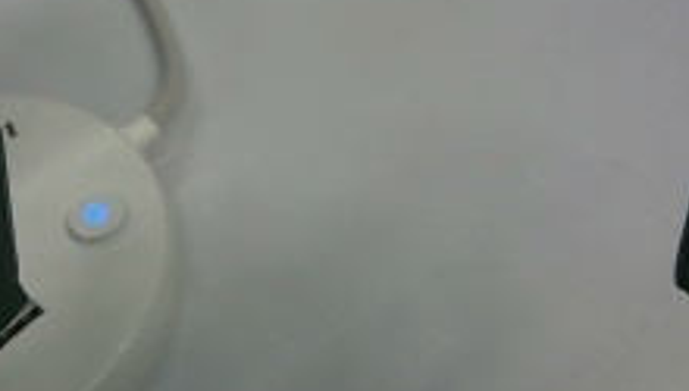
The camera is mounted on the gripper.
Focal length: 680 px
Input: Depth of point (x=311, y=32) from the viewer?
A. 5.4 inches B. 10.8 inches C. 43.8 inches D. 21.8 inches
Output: B
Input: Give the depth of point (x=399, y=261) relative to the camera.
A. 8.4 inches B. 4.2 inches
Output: A
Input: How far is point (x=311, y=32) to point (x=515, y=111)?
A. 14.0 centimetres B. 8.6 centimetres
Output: B
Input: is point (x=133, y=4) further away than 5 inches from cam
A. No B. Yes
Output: B
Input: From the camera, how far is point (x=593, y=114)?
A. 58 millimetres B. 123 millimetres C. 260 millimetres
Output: C
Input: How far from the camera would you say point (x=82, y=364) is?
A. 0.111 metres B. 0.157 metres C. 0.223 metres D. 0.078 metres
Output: B
